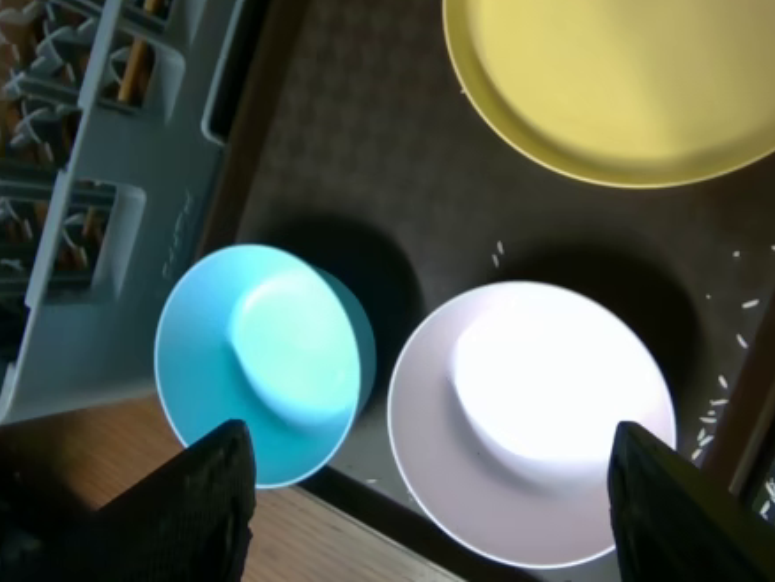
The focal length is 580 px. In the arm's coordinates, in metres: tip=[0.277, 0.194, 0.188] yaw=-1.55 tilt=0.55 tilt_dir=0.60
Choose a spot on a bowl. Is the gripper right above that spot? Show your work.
Bowl: at (526, 370)
Where the gripper would land: (552, 345)
Error right in the image: about -0.012 m
Error up in the image: about -0.012 m
Image right, in the arm's axes = (cos(yaw), sin(yaw)) = (cos(-1.55), sin(-1.55)) = (0.021, -1.000)
Image up, in the arm's axes = (-sin(yaw), cos(yaw)) = (1.000, 0.021)
Move = error right * image right + error up * image up = -0.012 * (0.021, -1.000) + (-0.012) * (1.000, 0.021) = (-0.012, 0.012) m
Goal = tip + move = (0.277, 0.194) + (-0.012, 0.012) = (0.265, 0.206) m
Distance to move = sqrt((-0.012)^2 + 0.012^2) = 0.017 m
Lined up (within 0.02 m)? 0.017 < 0.02, so yes
